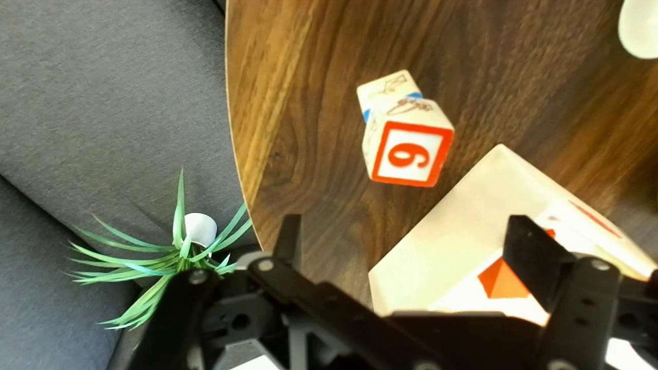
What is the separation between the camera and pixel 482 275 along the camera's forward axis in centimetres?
26.1

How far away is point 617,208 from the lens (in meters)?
0.263

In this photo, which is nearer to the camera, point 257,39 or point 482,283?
point 257,39

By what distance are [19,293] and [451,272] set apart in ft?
3.528

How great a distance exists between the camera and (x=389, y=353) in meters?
0.072

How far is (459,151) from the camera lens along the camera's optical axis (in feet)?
0.756

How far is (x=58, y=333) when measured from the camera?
3.070ft

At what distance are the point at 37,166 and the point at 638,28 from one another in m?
1.138

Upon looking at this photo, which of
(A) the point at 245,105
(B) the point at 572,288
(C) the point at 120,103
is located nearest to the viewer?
(B) the point at 572,288

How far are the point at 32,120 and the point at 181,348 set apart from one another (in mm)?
1020

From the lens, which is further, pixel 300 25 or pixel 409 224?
pixel 409 224

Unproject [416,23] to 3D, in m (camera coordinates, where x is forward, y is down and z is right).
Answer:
(0.187, -0.081, 0.042)

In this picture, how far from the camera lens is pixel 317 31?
0.614 ft

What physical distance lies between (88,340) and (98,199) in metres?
0.375

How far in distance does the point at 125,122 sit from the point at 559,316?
95.7cm

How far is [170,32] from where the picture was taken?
780 mm

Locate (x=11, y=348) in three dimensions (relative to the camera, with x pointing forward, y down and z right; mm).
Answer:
(848, 363, -719)

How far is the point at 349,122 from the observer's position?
21.6 centimetres

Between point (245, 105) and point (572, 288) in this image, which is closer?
point (572, 288)

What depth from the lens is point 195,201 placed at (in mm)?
990

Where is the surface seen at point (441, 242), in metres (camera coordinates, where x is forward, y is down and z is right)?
(0.231, 0.034, 0.067)

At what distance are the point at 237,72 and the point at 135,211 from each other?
37.04 inches

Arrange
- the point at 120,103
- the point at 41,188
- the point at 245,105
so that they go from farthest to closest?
the point at 41,188 > the point at 120,103 > the point at 245,105
